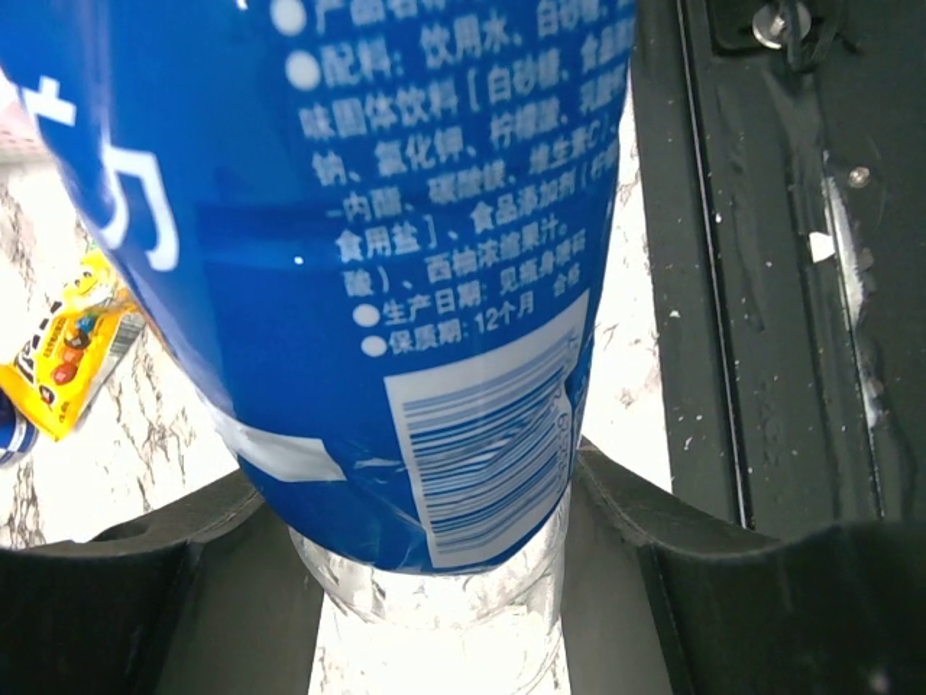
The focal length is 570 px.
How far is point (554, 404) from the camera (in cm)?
7.5
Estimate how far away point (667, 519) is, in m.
0.080
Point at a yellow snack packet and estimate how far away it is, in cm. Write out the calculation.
Pixel: (88, 329)
Edges: (42, 319), (111, 371)
Size in pixels = sqrt((111 - 42)^2 + (371 - 319)^2) = 86 px
True size: about 4.7 cm
Depth = focal length * true size / size in pixels = 570 * 4.7 / 86 = 31.2 cm
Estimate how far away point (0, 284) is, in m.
0.364
